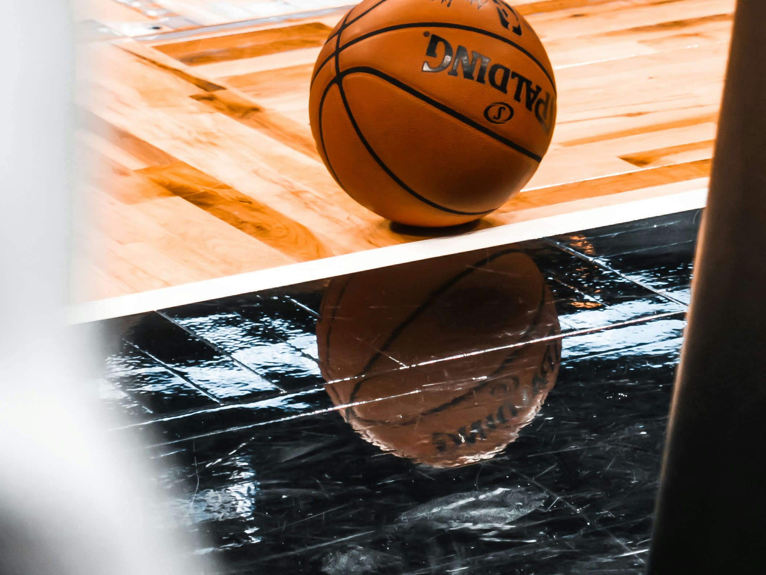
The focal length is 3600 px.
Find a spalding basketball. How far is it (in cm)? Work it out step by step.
Position in the image: (432, 103)
Edges: (327, 165), (538, 41)
Span in the image = √((538 − 327)² + (165 − 41)²) = 245 px
Real span ≈ 24.8 cm
Distance from the camera = focal length × real span / span in the image = 3600 × 24.8 / 245 = 364.4 cm
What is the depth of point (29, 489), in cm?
243.0
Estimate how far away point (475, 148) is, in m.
3.619
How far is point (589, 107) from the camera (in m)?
3.883
